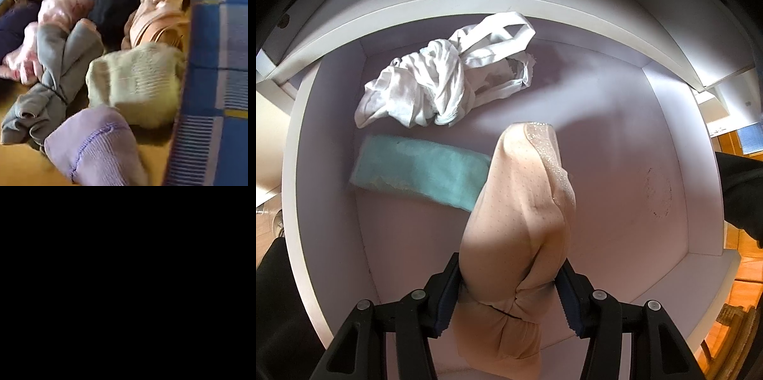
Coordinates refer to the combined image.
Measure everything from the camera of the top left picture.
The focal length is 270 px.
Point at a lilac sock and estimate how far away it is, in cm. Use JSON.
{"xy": [96, 153], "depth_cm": 16.2}
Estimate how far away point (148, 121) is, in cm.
19.1
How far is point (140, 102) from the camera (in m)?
0.19
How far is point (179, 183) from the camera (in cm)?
18.6
